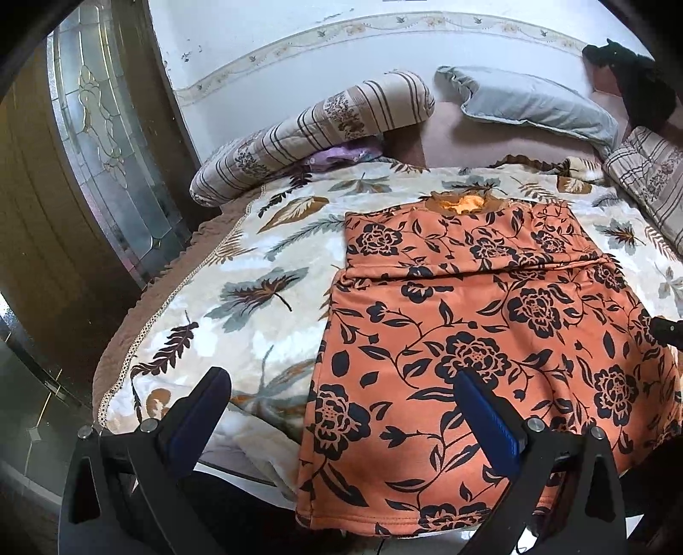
**Question:** Between point x=366, y=202 and point x=358, y=240, how far is it? Use centimeters.
**Answer:** 19.2 centimeters

**Question:** Estimate the distance between the camera and point x=412, y=270. Use centimeters.
**Answer:** 32.4 centimeters

**Question:** Quick one: point x=264, y=404 nearer the lens than point x=378, y=198? Write 1 for yes and 0 for no.
**Answer:** 1

